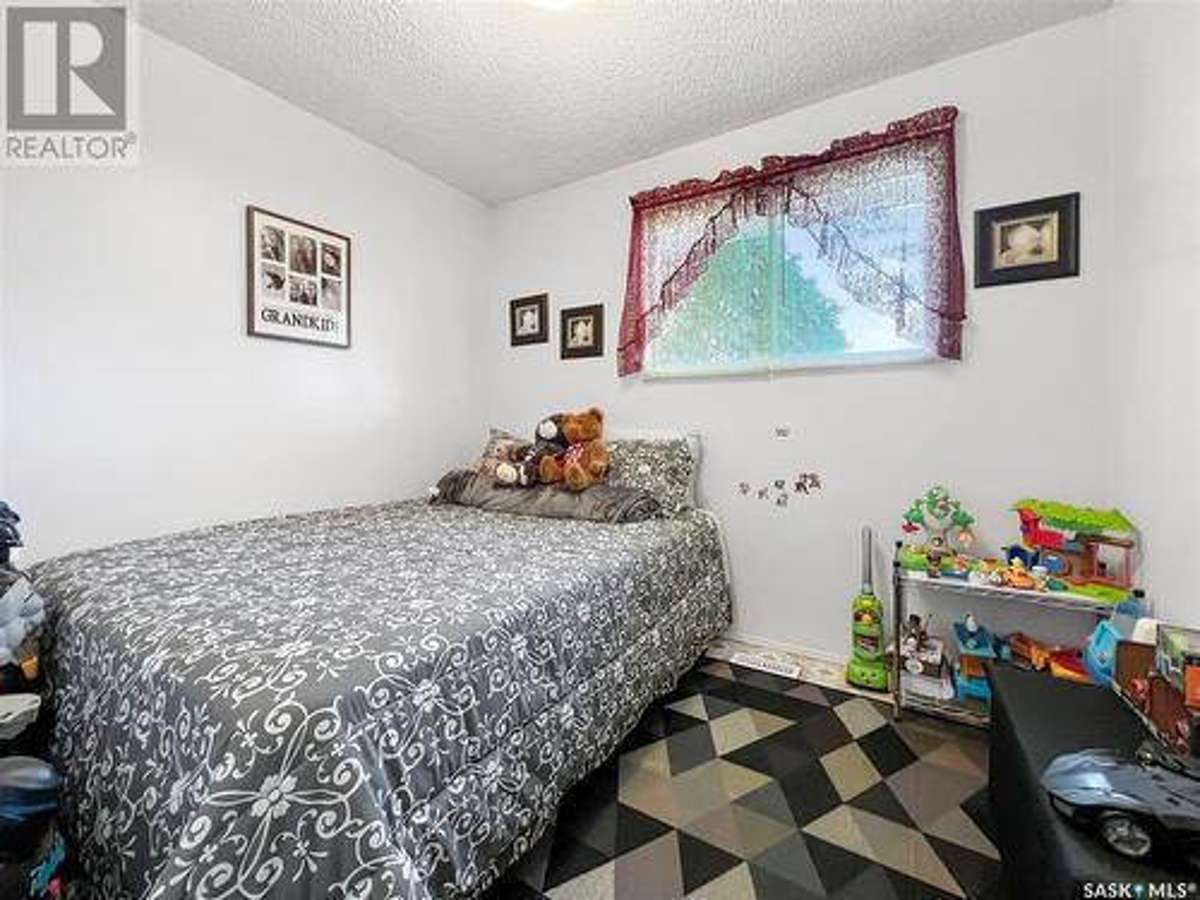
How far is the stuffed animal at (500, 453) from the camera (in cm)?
271.9
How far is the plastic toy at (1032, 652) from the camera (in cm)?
178.1
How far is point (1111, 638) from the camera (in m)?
1.33
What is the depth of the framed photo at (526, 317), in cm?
316.8
